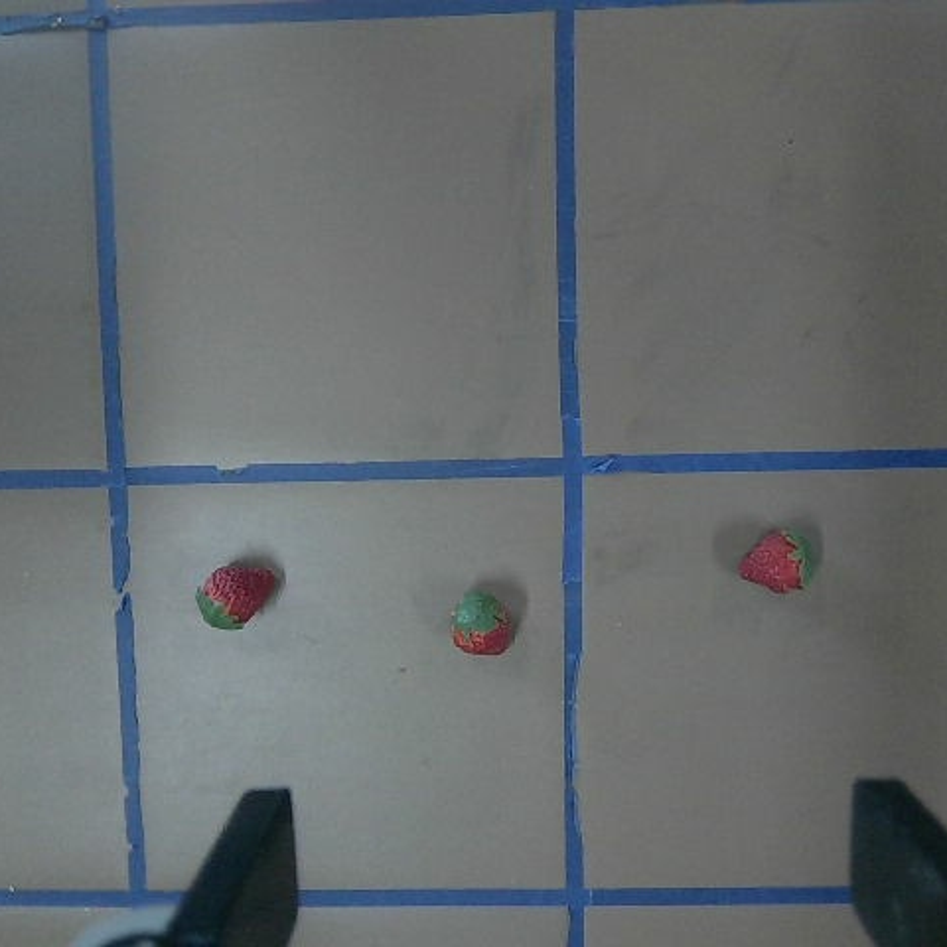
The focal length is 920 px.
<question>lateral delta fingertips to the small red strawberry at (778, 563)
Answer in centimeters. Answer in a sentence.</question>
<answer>With respect to the gripper tips, the lateral displacement of the small red strawberry at (778, 563) is 12.4 centimeters right.</answer>
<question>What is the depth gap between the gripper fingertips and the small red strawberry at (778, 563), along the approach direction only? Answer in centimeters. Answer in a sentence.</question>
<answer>In the pointing direction, the distance still to close between the jaws and the small red strawberry at (778, 563) is 29.7 centimeters.</answer>
